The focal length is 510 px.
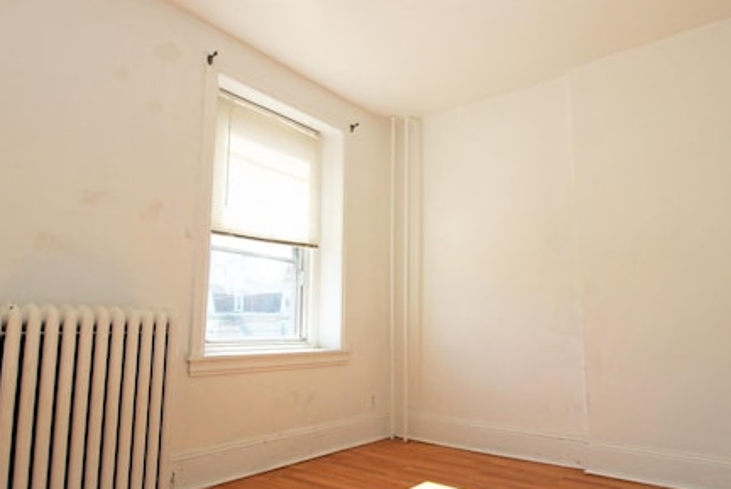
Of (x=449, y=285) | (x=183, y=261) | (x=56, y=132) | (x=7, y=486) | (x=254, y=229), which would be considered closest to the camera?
(x=7, y=486)

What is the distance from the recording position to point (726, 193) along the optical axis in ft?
9.37

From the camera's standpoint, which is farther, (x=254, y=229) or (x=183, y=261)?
(x=254, y=229)

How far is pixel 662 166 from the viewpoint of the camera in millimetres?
3093

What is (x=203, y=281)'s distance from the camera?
287cm

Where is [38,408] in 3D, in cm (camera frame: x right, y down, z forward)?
(-128, 65, 200)

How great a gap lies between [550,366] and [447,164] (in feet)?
5.83

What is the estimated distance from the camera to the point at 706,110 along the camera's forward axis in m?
2.98

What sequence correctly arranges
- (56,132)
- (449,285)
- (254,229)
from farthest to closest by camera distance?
(449,285) → (254,229) → (56,132)

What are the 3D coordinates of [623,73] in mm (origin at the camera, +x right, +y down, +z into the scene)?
(1659, -1091, 3310)

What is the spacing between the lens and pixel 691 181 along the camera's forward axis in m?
2.98

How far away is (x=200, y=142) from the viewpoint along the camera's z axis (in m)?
2.94

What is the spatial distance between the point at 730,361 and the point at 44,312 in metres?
3.36

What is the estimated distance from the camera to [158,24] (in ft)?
9.29

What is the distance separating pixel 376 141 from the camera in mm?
4361

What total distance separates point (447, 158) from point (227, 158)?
1822 millimetres

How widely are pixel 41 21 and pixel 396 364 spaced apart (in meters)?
3.18

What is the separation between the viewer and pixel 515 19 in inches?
117

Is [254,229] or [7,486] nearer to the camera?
[7,486]

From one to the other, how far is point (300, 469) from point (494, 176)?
2.50 meters

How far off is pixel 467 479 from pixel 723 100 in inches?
104

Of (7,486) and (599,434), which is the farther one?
(599,434)

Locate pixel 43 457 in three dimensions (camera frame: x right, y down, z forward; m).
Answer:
(-1.24, 0.83, 1.95)
